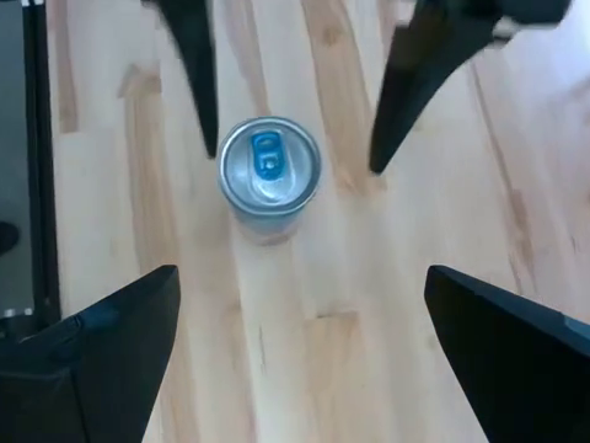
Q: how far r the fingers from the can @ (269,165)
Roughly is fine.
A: 10 cm.
